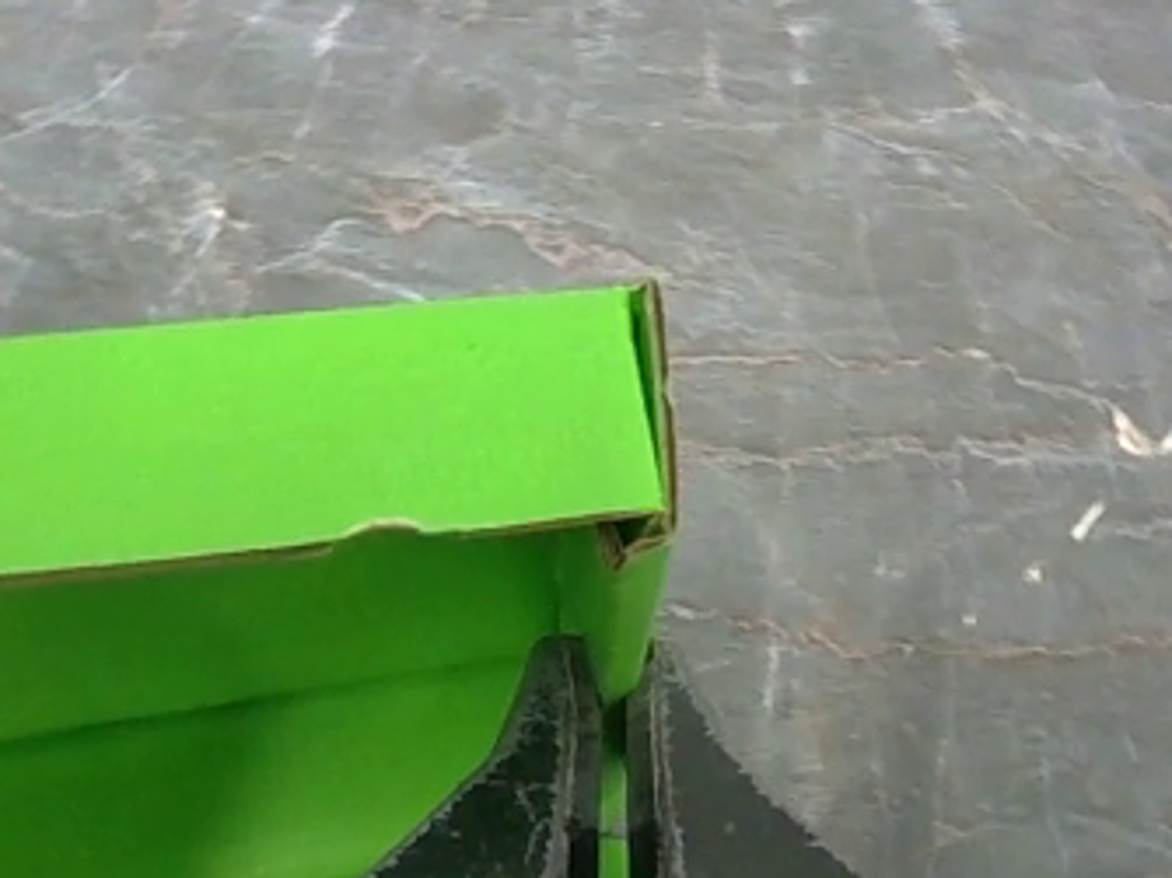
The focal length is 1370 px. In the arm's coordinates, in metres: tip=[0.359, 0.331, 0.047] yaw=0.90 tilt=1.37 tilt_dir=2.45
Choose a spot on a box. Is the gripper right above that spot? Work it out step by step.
Box: pixel (99, 624)
Going straight down, the gripper lands at: (613, 680)
Error right in the picture ≈ -0.057 m
Error up in the picture ≈ 0.007 m
Picture right, in the arm's axes = (cos(yaw), sin(yaw)) = (cos(0.90), sin(0.90)) = (0.622, 0.783)
Picture up, in the arm's axes = (-sin(yaw), cos(yaw)) = (-0.783, 0.622)
Move = error right × picture right + error up × picture up = -0.057 × (0.622, 0.783) + 0.007 × (-0.783, 0.622) = (-0.041, -0.040) m
Target = tip + move = (0.359, 0.331) + (-0.041, -0.040) = (0.318, 0.291) m
Length of the move = √((-0.041)² + (-0.040)²) = 0.057 m
Lined up (within 0.02 m)? 0.057 ≥ 0.02, so no
